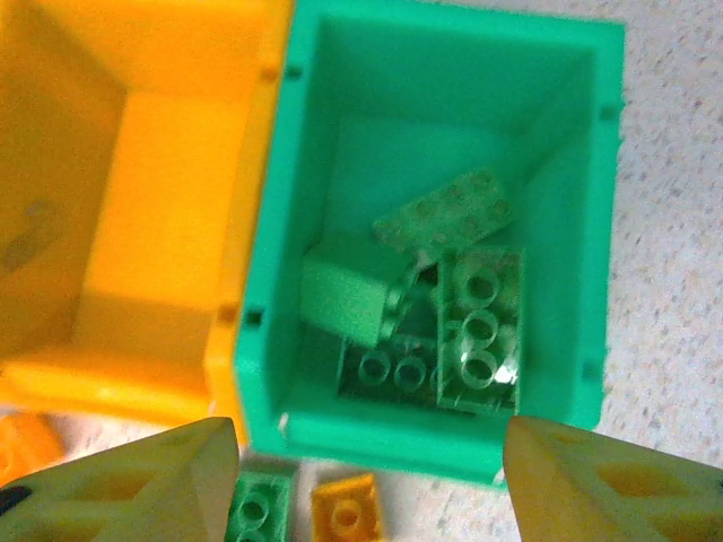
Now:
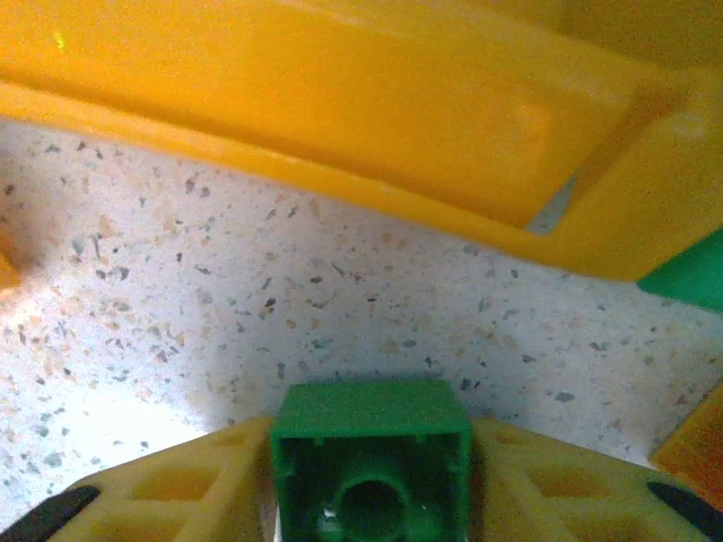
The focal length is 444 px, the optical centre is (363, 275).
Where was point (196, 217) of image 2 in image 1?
[133, 424]
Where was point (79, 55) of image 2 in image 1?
[87, 401]
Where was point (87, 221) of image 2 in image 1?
[92, 429]
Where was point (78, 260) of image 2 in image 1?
[88, 445]
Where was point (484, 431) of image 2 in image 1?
on the gripper
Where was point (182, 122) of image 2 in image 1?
[114, 412]
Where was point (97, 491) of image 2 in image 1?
on the gripper
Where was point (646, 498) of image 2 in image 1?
on the gripper
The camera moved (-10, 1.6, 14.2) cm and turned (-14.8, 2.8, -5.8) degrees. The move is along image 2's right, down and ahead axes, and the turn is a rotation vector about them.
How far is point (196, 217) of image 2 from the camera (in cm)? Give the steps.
Same point in image 1: (133, 424)
Lens distortion: small
Corrected for the turn = (133, 424) rotated by (14.8, -2.8, 5.8) degrees = (108, 282)
Disparity in x = 108 - 196 = -88 px
Pixels from centre = 108 - 363 = -255 px
Depth = (focal length × move right - pixels from centre × move ahead) / disparity = (444 × (-10) - (-255) × 14.2) / (-88) = (-4440 - (-3621)) / (-88) = -819 / (-88) = 9.3 cm
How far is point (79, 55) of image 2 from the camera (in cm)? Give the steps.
Same point in image 1: (87, 401)
Lens distortion: small
Corrected for the turn = (87, 401) rotated by (14.8, -2.8, 5.8) degrees = (59, 256)
Disparity in y = 256 - 55 = 201 px
Pixels from centre = 256 - 275 = -19 px
Depth = (focal length × move down - pixels from centre × move ahead) / disparity = (444 × 1.6 - (-19) × 14.2) / 201 = (710.4 - (-269.8)) / 201 = 980.2 / 201 = 4.9 cm
